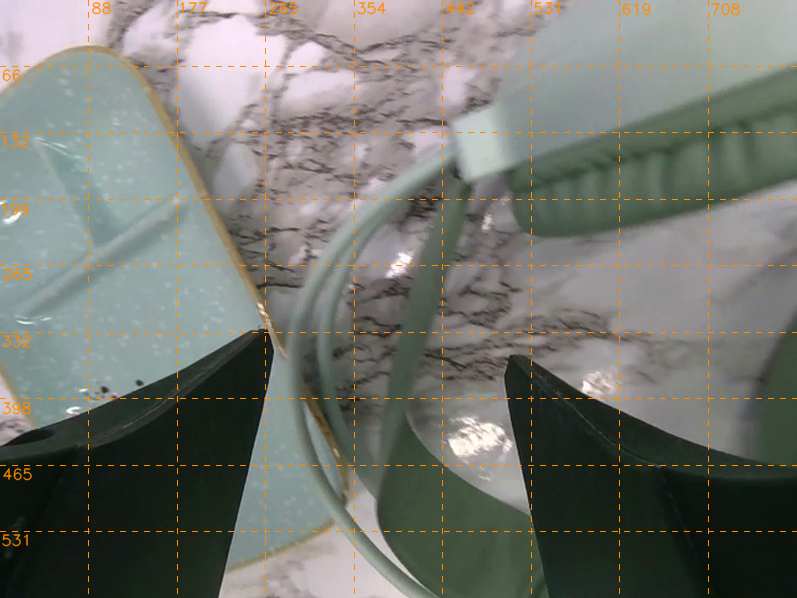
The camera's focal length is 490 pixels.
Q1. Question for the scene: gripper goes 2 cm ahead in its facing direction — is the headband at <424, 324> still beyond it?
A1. Yes

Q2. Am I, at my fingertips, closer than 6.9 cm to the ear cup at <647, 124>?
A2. No

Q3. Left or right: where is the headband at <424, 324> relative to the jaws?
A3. Right

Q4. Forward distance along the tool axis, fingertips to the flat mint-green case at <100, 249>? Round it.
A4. 7 cm

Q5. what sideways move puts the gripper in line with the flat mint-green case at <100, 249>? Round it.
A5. Left 13 cm

